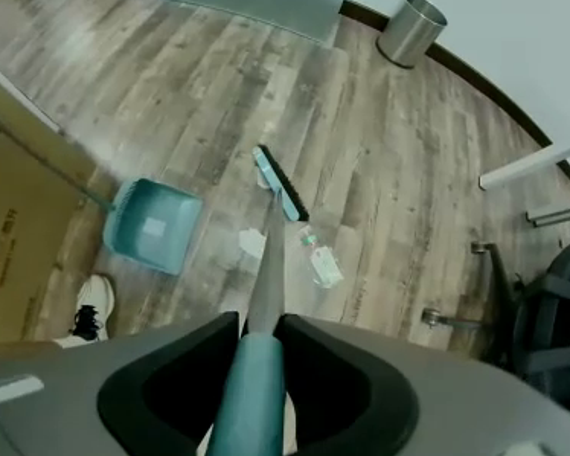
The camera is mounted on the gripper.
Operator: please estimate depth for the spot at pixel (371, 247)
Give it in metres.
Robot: It's 0.750 metres away.
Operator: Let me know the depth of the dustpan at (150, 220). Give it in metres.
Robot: The depth is 0.608 metres.
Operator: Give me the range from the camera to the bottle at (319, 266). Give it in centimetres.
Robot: That's 67.6 centimetres.
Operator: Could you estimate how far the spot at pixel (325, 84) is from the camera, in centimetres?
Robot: The depth is 81.7 centimetres.
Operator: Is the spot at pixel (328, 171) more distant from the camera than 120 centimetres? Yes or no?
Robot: no
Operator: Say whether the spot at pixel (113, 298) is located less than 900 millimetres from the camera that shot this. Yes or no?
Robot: yes
